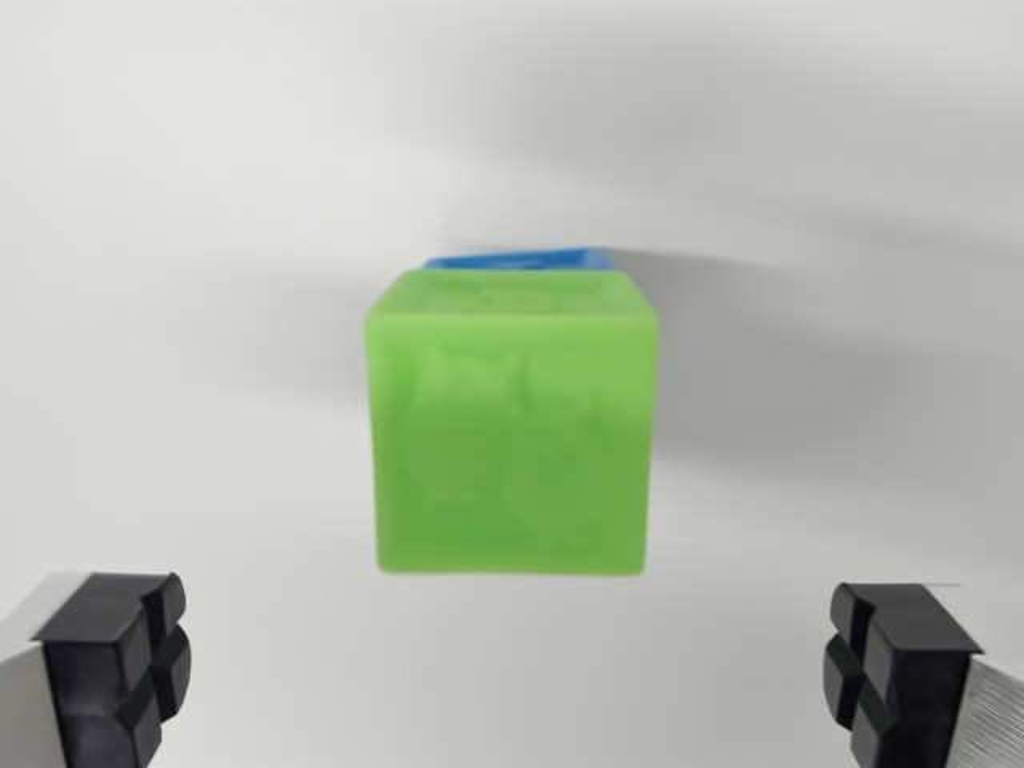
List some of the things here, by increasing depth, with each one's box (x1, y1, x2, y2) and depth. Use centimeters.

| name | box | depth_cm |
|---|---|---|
| green cube | [365, 269, 658, 574] | 15.3 |
| blue block | [424, 248, 614, 270] | 24.1 |

